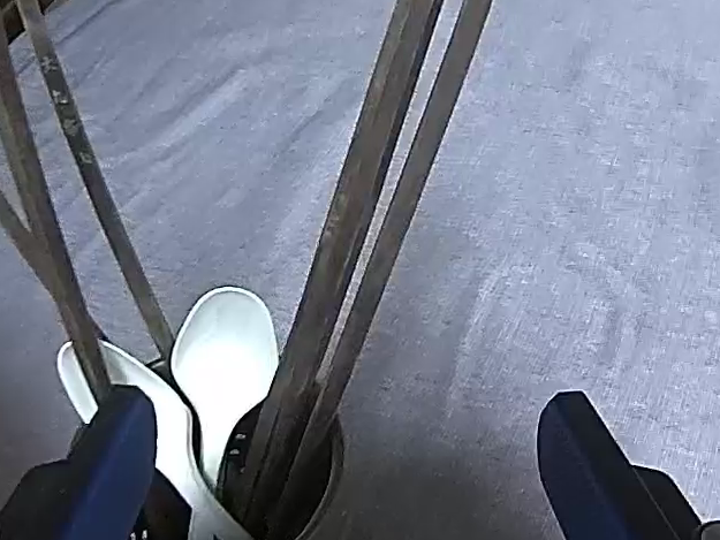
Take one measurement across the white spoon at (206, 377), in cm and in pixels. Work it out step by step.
Real size ≈ 2.9 cm
Opposite edges: (171, 359), (258, 403)
Apparent size = √((258 - 171)² + (403 - 359)²) = 97 px
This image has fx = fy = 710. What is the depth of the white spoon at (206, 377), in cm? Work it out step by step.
Distance from the camera = focal length · real size / apparent size = 710 · 2.9 / 97 = 21.2 cm
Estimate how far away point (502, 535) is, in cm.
25.0
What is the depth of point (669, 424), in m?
0.268
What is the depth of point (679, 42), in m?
0.453
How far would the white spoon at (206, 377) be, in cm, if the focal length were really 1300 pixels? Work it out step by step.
Distance from the camera = focal length · real size / apparent size = 1300 · 2.9 / 97 = 38.9 cm
